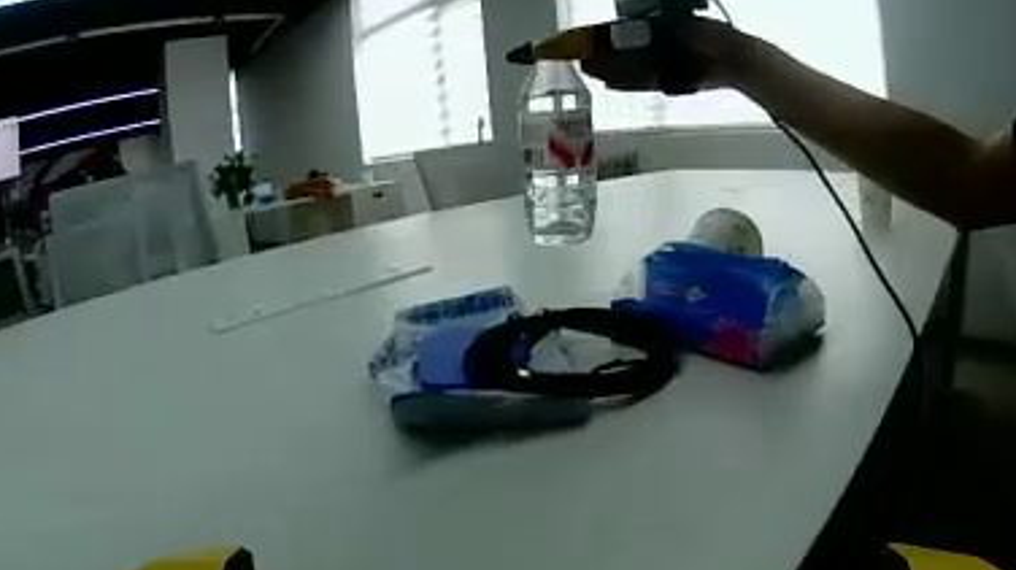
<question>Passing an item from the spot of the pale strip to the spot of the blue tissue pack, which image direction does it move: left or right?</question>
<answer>Right.</answer>
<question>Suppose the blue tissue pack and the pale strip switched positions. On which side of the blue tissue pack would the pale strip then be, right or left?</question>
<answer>Right.</answer>
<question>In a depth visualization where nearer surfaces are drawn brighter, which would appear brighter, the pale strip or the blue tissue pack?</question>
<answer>The blue tissue pack.</answer>
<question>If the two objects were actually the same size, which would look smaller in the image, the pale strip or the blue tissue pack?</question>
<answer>The pale strip.</answer>
